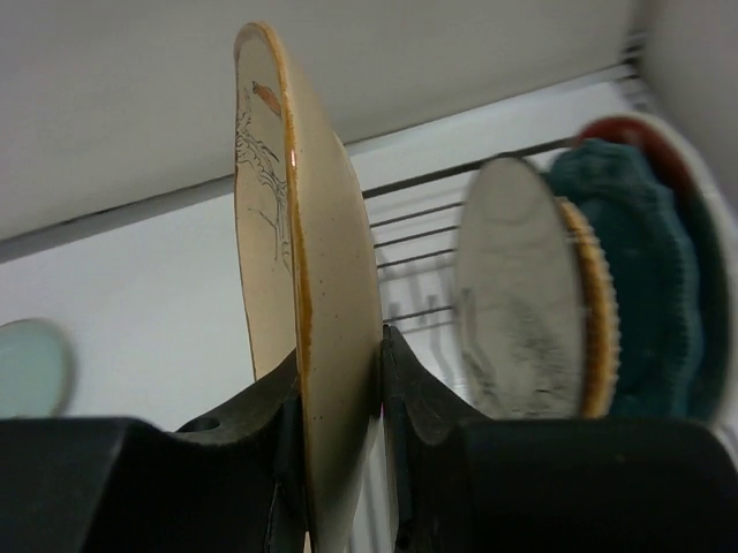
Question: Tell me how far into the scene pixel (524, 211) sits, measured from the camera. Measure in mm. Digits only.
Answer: 268

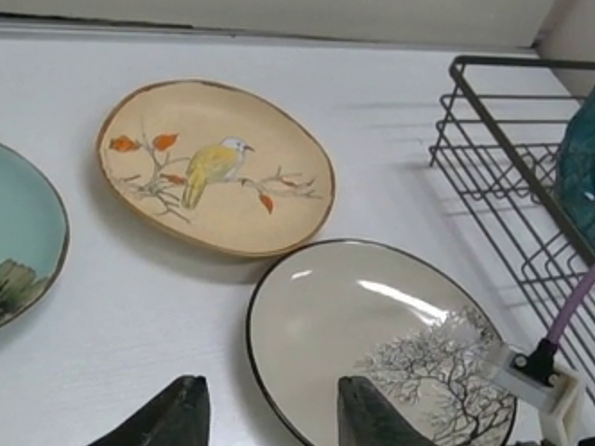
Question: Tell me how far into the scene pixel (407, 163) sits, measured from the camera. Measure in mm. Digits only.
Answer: 706

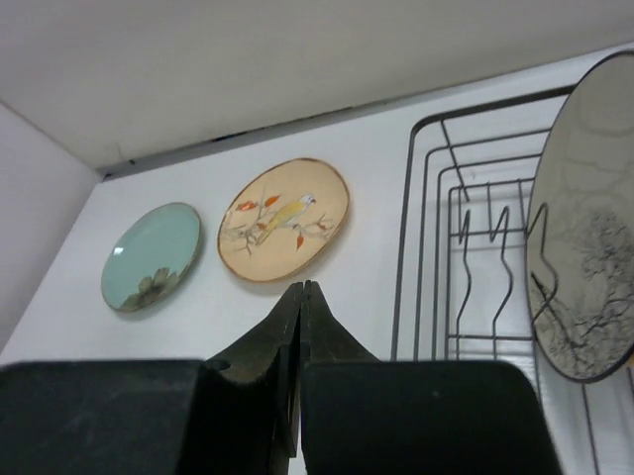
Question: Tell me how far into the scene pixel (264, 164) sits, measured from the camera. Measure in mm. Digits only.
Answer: 643

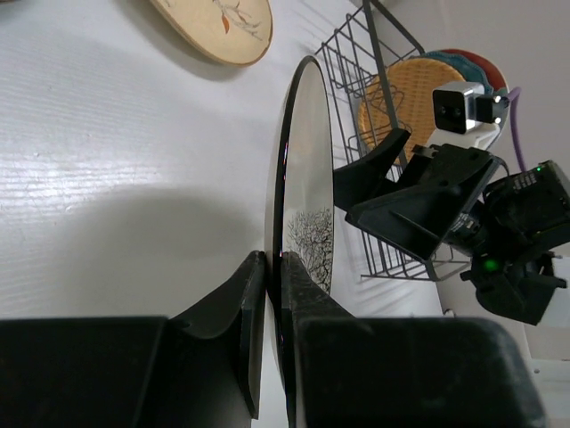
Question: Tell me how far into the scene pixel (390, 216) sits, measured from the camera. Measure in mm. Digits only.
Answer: 266

